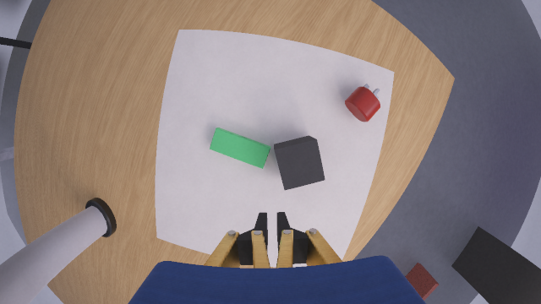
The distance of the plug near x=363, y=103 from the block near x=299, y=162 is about 4.5 inches.
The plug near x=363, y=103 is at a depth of 9.2 inches.
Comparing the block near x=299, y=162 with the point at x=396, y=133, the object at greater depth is the point at x=396, y=133.
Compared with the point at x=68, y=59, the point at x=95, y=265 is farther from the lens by 3.6 inches.
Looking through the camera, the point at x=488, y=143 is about 40.6 inches away.
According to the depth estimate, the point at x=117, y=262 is 13.3 inches from the camera.
